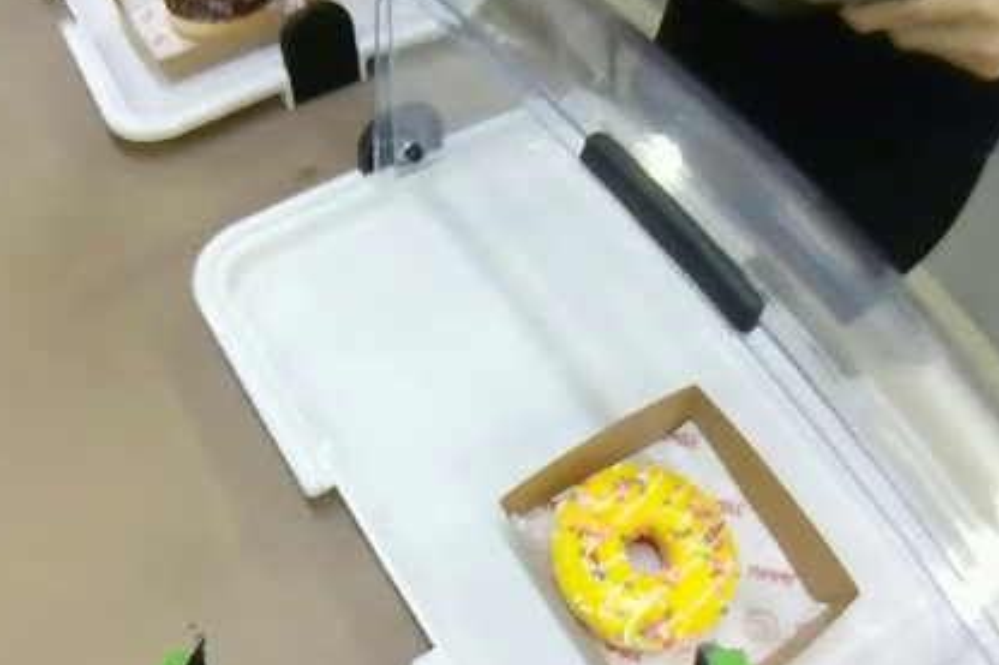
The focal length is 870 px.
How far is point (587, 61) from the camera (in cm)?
35.4
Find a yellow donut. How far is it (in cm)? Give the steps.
Position in the image: (627, 505)
Edge pixels: (608, 468), (678, 639)
Apparent size = sqrt((678 - 608)**2 + (639 - 468)**2) = 185 px
True size ~ 9.1 cm
Depth = focal length * true size / apparent size = 870 * 9.1 / 185 = 42.8 cm
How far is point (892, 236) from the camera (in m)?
0.62
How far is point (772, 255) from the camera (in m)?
0.30
